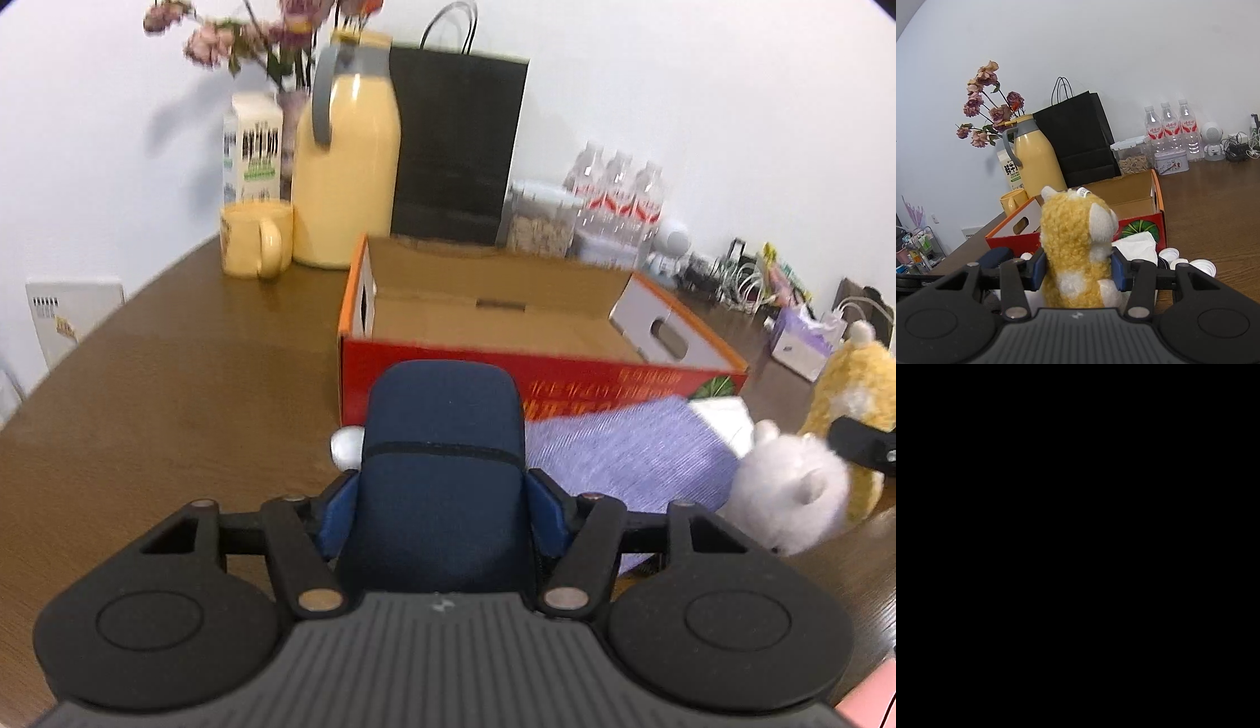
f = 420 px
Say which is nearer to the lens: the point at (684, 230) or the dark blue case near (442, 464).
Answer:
dark blue case near (442, 464)
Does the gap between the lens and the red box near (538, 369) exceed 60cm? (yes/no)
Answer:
no
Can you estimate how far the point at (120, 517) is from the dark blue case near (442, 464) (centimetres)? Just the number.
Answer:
19.6
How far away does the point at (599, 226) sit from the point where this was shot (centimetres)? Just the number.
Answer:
69.9
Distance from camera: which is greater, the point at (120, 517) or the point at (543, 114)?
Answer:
point at (543, 114)
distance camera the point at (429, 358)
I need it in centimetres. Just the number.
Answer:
23.4
